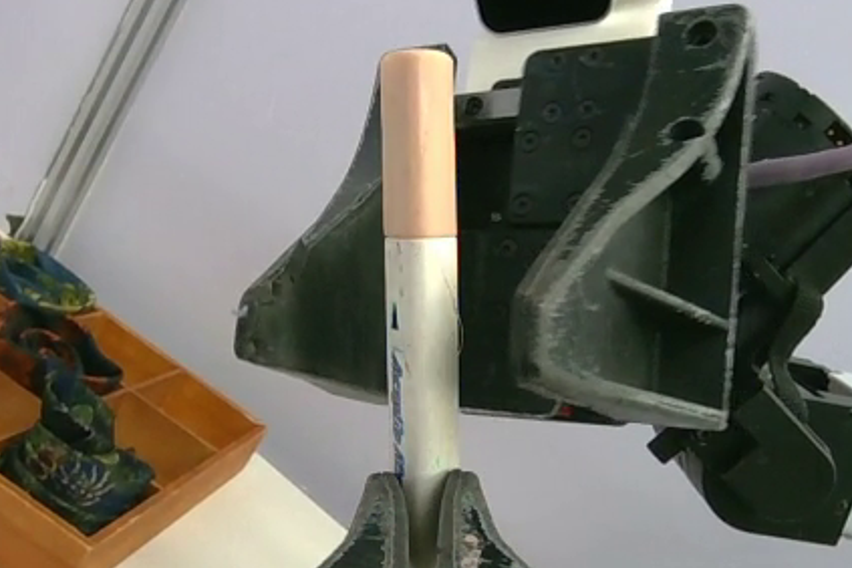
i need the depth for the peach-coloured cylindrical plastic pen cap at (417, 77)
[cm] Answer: 12.8 cm.
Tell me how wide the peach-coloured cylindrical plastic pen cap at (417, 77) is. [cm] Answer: 1.2 cm.
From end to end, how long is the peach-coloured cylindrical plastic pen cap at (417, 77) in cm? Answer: 3.0 cm.
